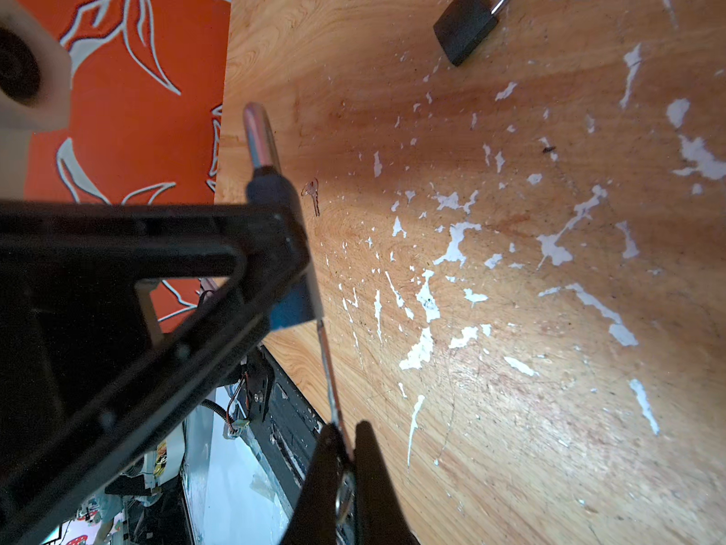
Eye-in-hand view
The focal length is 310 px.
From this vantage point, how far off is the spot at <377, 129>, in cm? around 24.6 centimetres
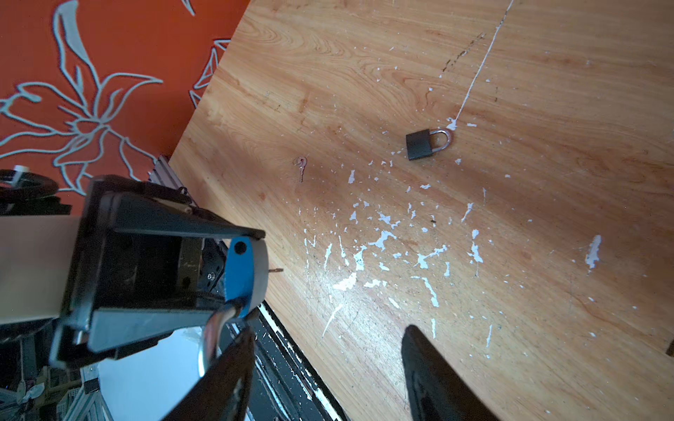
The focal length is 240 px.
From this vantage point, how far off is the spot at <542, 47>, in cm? around 25.8 centimetres
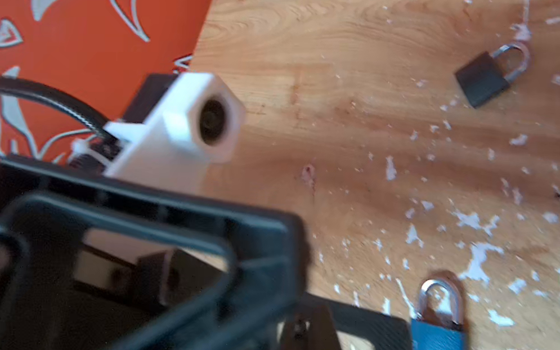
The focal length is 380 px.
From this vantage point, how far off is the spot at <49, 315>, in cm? around 9.2 centimetres
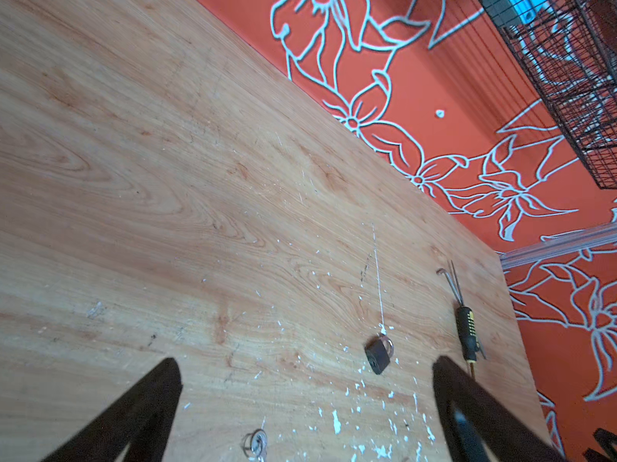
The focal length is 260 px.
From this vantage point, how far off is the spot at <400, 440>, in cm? around 34.3 centimetres
